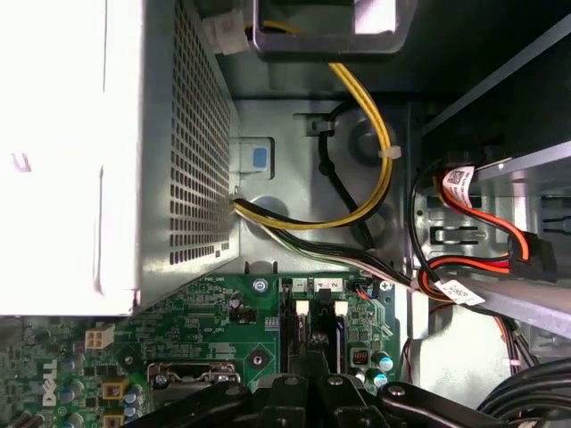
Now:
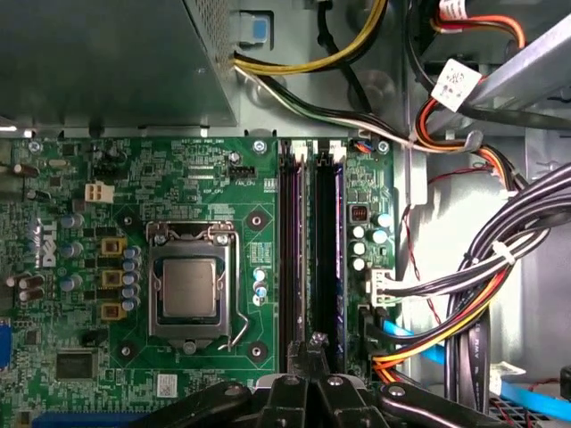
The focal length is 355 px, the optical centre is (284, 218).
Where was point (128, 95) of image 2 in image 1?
hidden
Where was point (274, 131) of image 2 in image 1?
[275, 263]
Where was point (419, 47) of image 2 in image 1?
[420, 179]
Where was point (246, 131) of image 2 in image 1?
[247, 264]
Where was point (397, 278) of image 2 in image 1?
hidden
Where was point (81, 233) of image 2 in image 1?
[82, 372]
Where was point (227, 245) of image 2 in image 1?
hidden
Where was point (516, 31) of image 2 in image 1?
[519, 240]
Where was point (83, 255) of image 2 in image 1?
[84, 394]
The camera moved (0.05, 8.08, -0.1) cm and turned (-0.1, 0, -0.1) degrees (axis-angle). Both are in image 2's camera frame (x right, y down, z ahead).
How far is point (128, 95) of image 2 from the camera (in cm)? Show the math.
Same point in image 1: hidden, so can't triangulate
Estimated depth ≈ 17.0 cm
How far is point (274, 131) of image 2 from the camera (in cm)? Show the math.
Same point in image 1: (275, 263)
Lens distortion: small
Corrected for the turn = (275, 263) rotated by (0.1, 0, 0.1) degrees = (275, 262)
Disparity in y = 262 − 131 = 131 px
Pixels from centre = 262 − 218 = 44 px
Depth = (focal length × move down − pixels from centre × move ahead) ÷ disparity = (355 × 8.08 − 44 × (-0.1)) ÷ 131 = (2868.4 − (-4.4)) ÷ 131 = 2872.8 ÷ 131 = 21.9 cm
